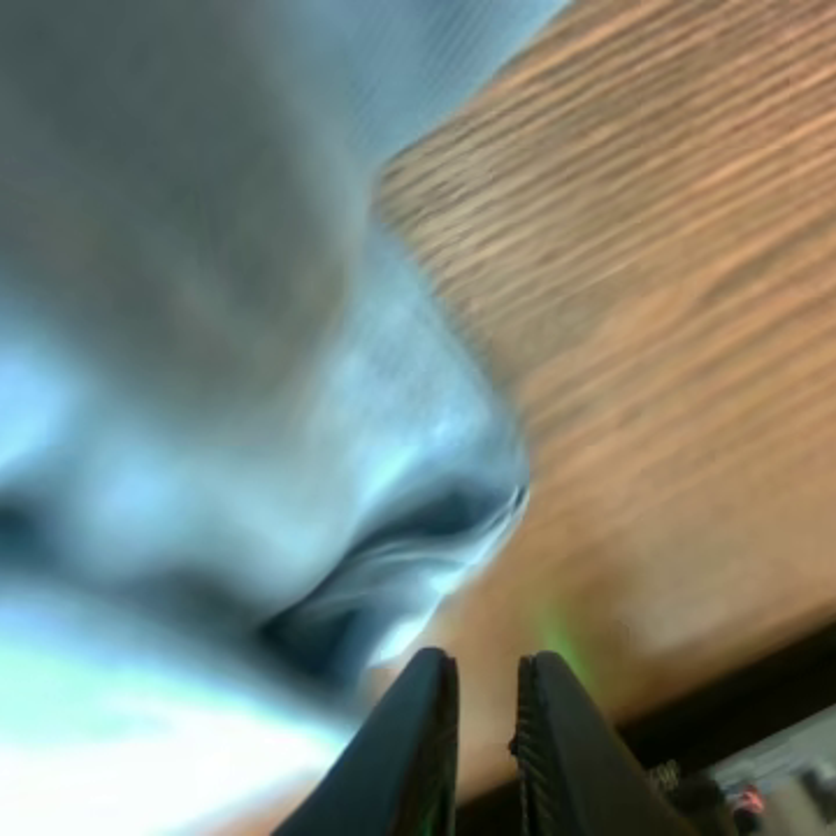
Q1. Say whether the fabric at (138, 467) is less than 2.9 centimetres from the pincer tips.
A1. No

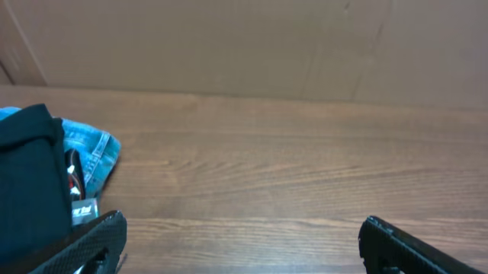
Q2. Say whether the fabric at (97, 145) is less than 60 centimetres from the pincer tips.
A2. Yes

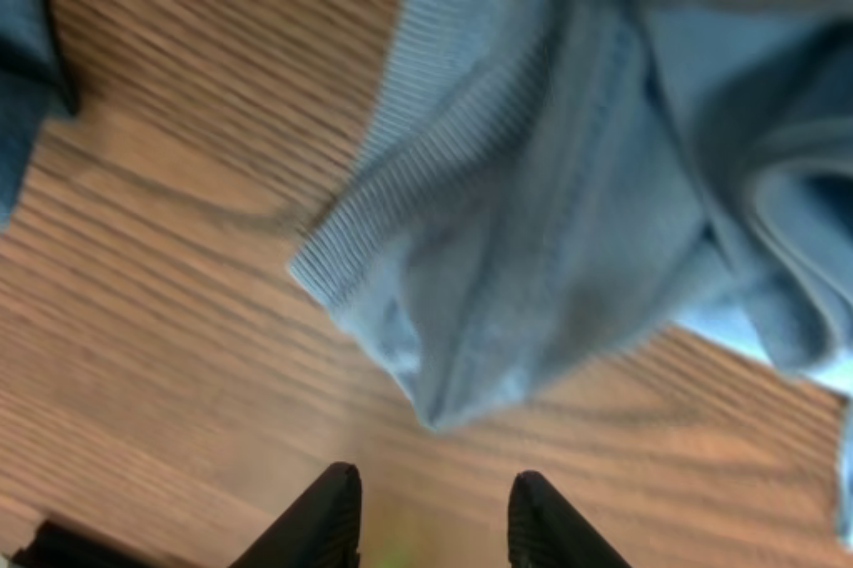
Q3. Say whether the corner fabric at (645, 165) is less than 9 centimetres from the pincer tips.
A3. Yes

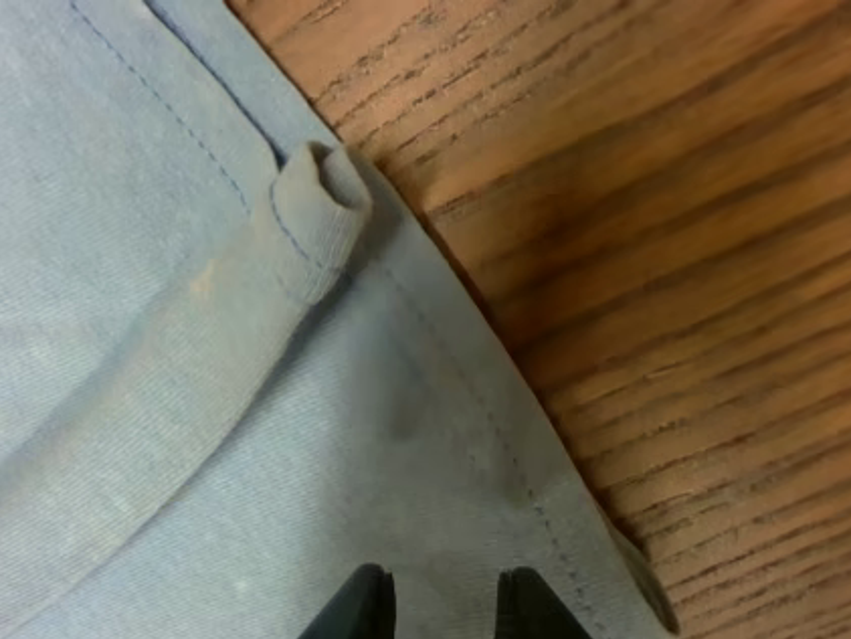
Q4. Say whether the fabric at (168, 401) is less than 4 centimetres from the pincer tips.
A4. No

